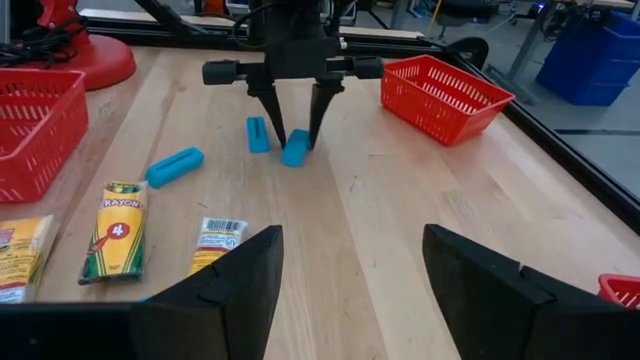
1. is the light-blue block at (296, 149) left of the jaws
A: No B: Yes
B
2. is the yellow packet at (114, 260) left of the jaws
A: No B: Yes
B
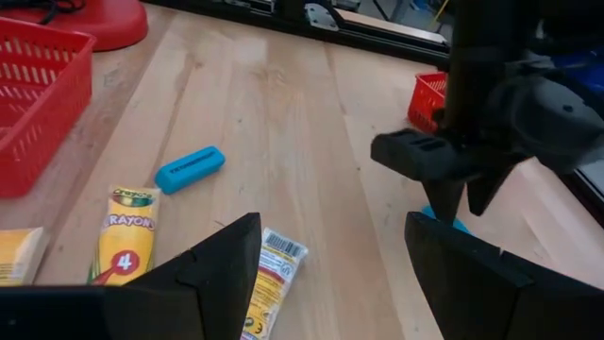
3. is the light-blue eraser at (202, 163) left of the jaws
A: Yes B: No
A
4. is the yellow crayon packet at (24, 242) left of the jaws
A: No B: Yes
B
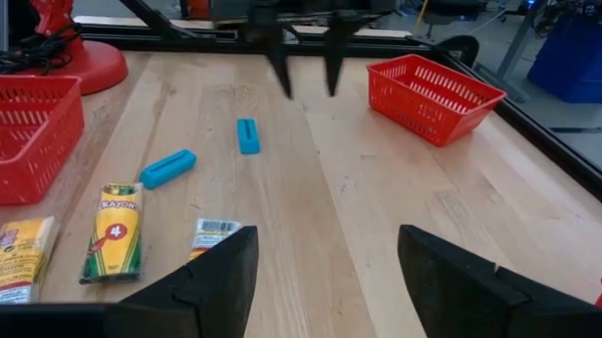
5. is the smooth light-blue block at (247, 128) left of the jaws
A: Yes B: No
A
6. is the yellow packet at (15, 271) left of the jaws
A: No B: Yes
B
